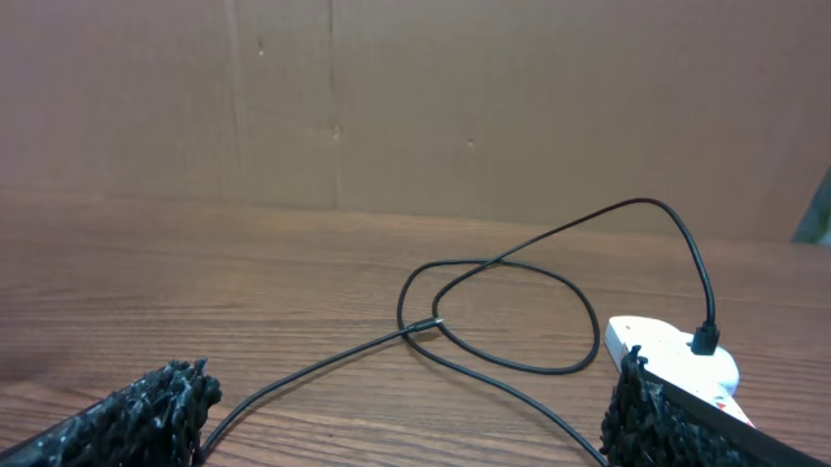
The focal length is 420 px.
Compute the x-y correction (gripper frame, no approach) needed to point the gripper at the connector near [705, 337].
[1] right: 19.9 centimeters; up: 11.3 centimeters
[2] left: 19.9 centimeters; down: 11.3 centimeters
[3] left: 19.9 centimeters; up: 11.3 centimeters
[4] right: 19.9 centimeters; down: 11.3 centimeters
4
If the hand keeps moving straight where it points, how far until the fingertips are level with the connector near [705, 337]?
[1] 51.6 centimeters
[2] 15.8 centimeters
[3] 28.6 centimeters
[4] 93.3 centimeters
2
